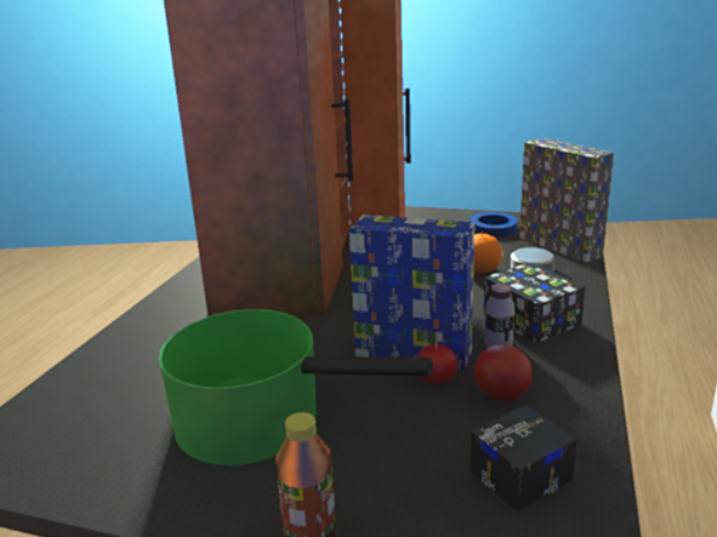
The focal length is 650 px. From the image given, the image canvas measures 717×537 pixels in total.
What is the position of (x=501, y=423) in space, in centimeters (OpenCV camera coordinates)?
(17.0, 18.4, 77.5)

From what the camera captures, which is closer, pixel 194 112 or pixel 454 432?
pixel 454 432

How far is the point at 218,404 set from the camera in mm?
780

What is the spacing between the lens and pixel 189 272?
1373 mm

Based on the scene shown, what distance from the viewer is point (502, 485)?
738mm

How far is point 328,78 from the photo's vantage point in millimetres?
1157

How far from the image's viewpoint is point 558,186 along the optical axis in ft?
4.36

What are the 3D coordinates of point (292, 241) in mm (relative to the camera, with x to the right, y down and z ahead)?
(-113, -46, 1110)

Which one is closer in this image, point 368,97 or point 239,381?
point 239,381

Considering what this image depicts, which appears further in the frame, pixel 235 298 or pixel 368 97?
pixel 368 97

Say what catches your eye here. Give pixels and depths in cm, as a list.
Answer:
- box [565, 198]: 132.3 cm
- bottle [306, 486]: 65.6 cm
- pot [248, 359]: 98.0 cm

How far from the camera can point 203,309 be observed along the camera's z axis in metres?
1.21

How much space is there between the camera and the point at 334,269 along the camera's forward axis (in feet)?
4.12

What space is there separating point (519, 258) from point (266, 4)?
0.68m

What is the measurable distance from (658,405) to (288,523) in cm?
186.2

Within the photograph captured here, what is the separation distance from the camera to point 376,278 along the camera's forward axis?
0.97 metres

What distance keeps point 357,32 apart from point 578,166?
1.730 feet

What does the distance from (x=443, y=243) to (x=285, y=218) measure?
1.010 feet
